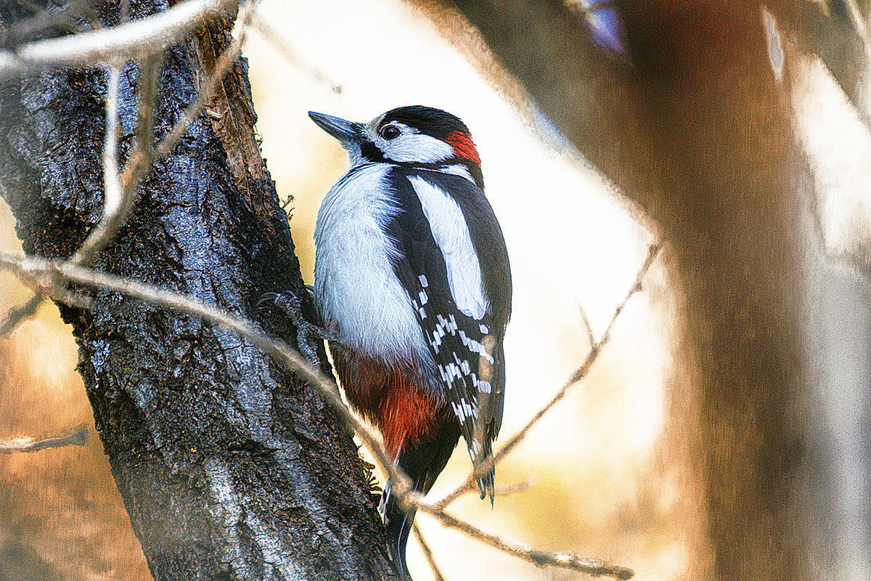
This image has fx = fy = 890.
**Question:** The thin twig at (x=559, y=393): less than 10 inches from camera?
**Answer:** Nope

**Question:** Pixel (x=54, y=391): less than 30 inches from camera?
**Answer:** Yep

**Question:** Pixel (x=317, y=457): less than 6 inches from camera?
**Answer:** Nope

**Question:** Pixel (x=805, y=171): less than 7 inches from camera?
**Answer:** Nope

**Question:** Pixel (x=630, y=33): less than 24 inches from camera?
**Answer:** Yep

